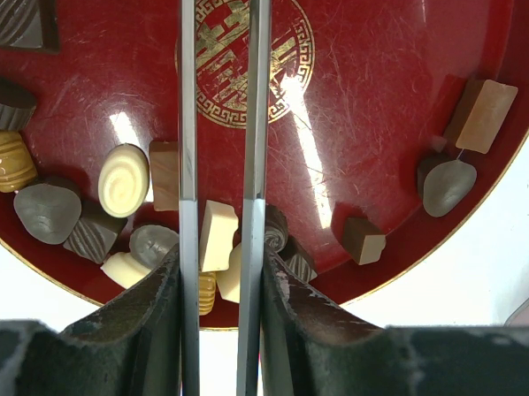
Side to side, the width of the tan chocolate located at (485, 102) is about 2.4 centimetres.
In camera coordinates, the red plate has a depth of 19.5 centimetres.
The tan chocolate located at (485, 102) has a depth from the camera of 19.6 centimetres.
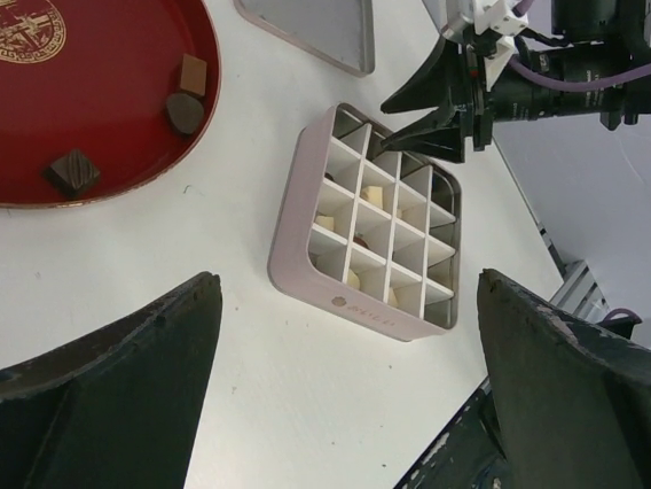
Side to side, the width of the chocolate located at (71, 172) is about 2.8 centimetres.
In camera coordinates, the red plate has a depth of 36.4 centimetres.
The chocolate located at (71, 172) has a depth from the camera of 32.8 centimetres.
